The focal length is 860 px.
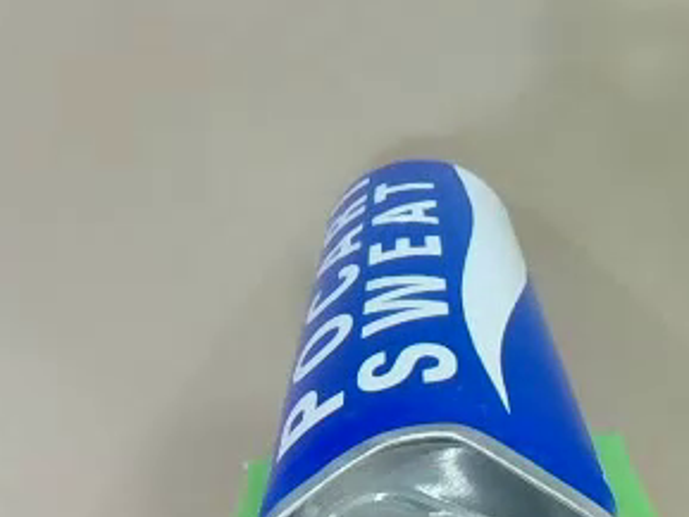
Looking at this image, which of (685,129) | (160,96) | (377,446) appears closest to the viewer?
(377,446)

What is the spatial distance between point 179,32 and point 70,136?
0.165ft

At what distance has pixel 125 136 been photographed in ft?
0.869

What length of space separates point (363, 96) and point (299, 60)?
0.022 metres

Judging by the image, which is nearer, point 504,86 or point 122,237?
point 504,86

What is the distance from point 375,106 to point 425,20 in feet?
0.095

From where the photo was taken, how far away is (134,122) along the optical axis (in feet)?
0.864

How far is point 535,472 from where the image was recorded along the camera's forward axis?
0.105 meters

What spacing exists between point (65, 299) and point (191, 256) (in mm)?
50

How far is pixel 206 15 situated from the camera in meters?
0.252

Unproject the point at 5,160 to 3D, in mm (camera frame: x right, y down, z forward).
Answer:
(-114, -32, 275)

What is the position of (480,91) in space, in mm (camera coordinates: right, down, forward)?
(39, -48, 242)

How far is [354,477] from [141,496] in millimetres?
206

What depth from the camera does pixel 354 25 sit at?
245mm

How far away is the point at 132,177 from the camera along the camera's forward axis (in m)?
0.268

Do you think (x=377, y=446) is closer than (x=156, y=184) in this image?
Yes

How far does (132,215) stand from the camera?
0.886ft

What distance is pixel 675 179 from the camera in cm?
23.7

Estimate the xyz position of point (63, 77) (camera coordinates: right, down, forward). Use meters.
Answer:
(-0.091, -0.058, 0.265)

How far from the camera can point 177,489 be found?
0.290m

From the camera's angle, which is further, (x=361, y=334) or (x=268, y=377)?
(x=268, y=377)

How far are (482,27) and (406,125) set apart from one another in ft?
0.118

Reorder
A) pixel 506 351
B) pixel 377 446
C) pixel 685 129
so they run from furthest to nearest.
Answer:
pixel 685 129 > pixel 506 351 > pixel 377 446
